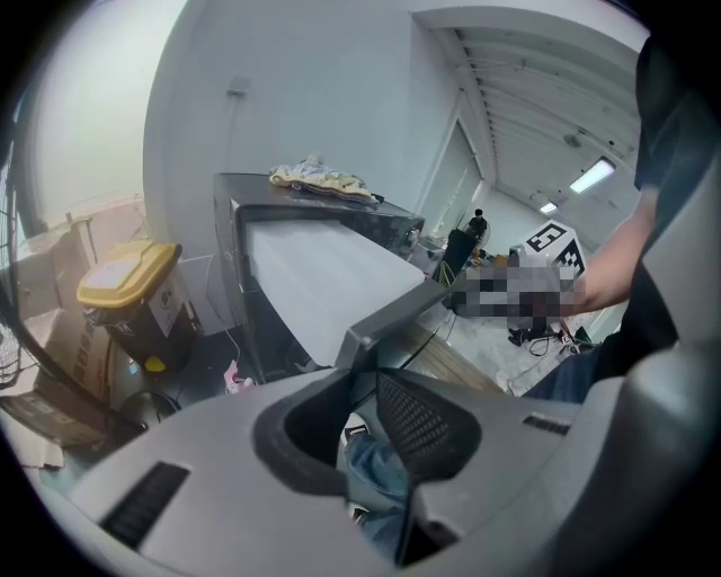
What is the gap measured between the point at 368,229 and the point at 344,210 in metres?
0.09

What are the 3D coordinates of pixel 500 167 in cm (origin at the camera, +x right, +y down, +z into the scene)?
(334.6, -289.4, 288.7)

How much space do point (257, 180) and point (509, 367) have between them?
9.813ft

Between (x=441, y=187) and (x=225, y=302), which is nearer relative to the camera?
(x=225, y=302)

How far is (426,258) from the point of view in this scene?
1.62m

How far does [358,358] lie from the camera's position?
10.0 centimetres

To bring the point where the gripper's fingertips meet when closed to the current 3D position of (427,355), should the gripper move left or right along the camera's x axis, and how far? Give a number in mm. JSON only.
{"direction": "right", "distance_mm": 663}

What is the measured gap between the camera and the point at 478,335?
6.875 feet

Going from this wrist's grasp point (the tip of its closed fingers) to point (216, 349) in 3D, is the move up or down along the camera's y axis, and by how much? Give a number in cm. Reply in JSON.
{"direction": "down", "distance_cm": 29.9}

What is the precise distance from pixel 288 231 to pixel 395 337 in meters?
0.17

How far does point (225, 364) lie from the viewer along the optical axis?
71.3cm

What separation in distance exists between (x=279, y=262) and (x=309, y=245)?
4.1 centimetres

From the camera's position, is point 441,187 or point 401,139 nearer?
point 401,139

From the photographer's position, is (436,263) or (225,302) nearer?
(225,302)

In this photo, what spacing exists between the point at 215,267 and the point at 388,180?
142.5 centimetres

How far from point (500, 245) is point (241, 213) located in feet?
19.05

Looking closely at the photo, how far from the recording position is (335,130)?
2.556 ft

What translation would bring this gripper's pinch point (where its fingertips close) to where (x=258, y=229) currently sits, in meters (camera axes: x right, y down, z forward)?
(-0.144, -0.130, 0.087)

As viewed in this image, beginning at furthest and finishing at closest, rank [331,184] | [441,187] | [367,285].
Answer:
[441,187] > [331,184] > [367,285]

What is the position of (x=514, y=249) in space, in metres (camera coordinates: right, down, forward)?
(0.224, -0.055, 0.197)

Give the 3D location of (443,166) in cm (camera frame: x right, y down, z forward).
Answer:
(123.3, -183.6, 210.7)

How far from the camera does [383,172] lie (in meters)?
1.25

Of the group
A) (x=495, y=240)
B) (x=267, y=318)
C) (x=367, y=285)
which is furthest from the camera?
(x=495, y=240)

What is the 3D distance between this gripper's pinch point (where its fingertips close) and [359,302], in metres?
0.05

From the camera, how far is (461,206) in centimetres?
371.7

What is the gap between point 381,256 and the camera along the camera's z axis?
20.4cm

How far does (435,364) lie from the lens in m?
1.54
